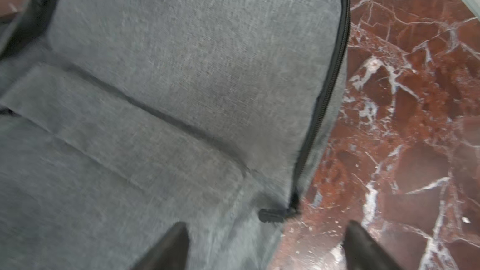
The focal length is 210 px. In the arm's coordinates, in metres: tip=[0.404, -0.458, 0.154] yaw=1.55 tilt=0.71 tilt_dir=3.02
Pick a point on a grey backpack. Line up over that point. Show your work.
Grey backpack: pixel (178, 24)
Where the gripper would land: (254, 194)
Gap right in the image ~ -0.072 m
Gap up in the image ~ 0.143 m
Image right, in the arm's axes = (cos(yaw), sin(yaw)) = (cos(1.55), sin(1.55)) = (0.021, 1.000)
Image up, in the arm's axes = (-sin(yaw), cos(yaw)) = (-1.000, 0.021)
Move = gap right * image right + gap up * image up = -0.072 * (0.021, 1.000) + 0.143 * (-1.000, 0.021) = (-0.145, -0.069) m
Goal = tip + move = (0.404, -0.458) + (-0.145, -0.069) = (0.259, -0.527) m
Length of the move = sqrt((-0.145)**2 + (-0.069)**2) = 0.161 m
Already lined up (within 0.02 m)? 0.161 >= 0.02, so no
